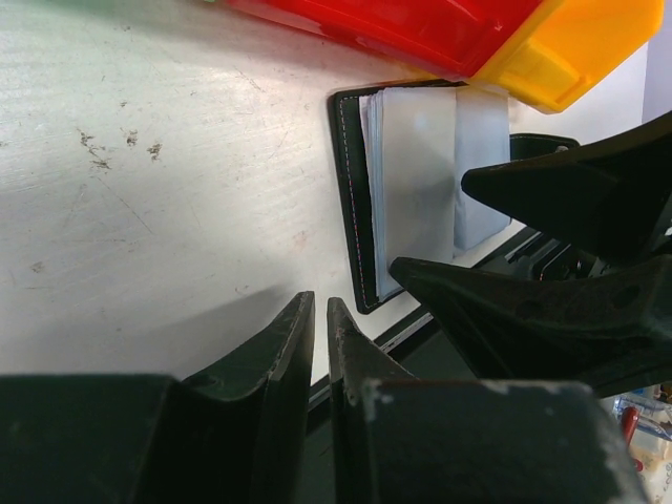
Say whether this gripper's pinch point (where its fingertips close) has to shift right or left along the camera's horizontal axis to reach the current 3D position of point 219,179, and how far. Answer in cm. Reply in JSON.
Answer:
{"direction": "left", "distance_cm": 3.4}

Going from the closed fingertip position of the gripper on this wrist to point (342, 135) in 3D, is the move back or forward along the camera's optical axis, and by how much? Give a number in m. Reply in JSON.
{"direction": "forward", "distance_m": 0.027}

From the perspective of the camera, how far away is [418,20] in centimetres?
14.5

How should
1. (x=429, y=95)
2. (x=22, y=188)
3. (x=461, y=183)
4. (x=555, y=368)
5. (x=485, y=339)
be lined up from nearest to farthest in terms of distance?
(x=22, y=188), (x=555, y=368), (x=485, y=339), (x=429, y=95), (x=461, y=183)

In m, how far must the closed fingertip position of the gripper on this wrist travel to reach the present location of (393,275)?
0.061

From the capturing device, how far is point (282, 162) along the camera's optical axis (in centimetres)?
16.0

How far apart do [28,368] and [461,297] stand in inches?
5.71

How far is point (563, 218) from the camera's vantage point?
20.0 cm

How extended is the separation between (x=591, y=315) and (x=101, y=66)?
153 millimetres

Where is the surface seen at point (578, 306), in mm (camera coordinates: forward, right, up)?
(121, 72, -15)

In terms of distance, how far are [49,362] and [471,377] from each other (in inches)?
10.47

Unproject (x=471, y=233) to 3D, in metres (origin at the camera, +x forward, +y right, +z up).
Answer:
(0.253, 0.085, 0.014)

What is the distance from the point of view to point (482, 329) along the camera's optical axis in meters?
0.169

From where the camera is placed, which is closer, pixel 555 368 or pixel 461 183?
pixel 555 368

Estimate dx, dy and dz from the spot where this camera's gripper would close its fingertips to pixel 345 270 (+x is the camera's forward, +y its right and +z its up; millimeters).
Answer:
(43, 11, 11)

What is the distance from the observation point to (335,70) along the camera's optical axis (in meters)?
0.172

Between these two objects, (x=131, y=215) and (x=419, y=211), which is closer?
(x=131, y=215)

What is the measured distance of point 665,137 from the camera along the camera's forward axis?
15.0 centimetres

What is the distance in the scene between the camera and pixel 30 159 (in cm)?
10.5

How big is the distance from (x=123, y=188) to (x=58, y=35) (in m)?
0.041

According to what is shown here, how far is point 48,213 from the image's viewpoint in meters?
0.109

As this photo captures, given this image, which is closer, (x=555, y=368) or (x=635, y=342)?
(x=635, y=342)

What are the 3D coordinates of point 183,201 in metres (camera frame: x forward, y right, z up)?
(0.135, -0.049, 0.018)

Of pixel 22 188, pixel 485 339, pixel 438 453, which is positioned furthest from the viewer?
pixel 485 339

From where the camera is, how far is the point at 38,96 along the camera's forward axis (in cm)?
10.4

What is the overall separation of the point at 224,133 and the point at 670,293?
0.136 meters

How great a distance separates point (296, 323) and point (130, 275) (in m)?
0.055
